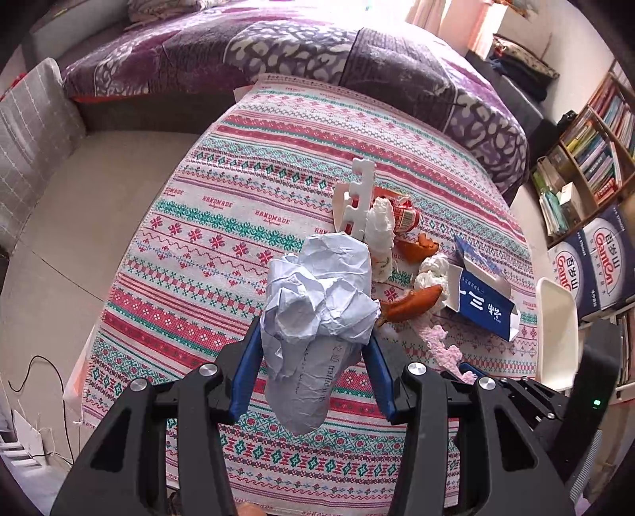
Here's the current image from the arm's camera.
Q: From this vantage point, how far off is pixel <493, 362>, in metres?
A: 0.244
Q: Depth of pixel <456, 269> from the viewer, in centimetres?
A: 25.4
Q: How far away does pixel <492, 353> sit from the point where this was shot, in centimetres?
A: 24.9
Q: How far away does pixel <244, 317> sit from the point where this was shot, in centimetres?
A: 22.9
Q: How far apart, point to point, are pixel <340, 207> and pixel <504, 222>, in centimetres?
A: 33.0
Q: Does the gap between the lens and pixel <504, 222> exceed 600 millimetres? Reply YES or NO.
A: NO.
